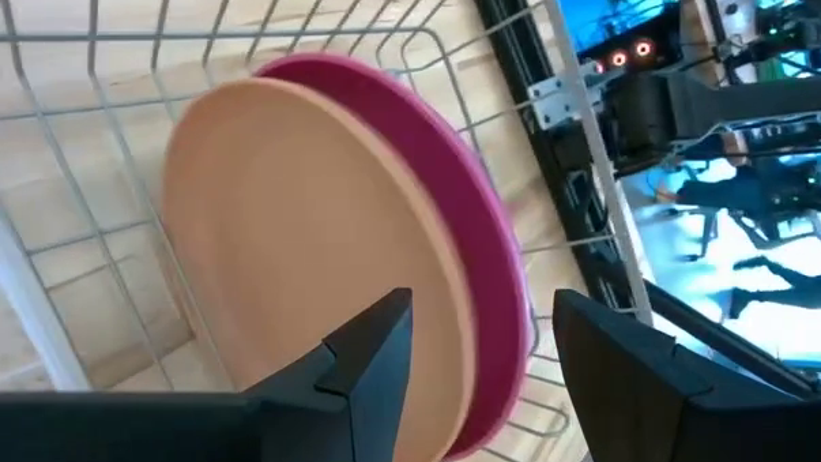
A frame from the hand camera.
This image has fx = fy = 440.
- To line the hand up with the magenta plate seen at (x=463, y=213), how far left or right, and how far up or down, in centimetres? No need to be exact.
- left: 0 cm, up: 1 cm
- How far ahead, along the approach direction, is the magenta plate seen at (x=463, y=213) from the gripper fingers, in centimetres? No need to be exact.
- around 5 cm
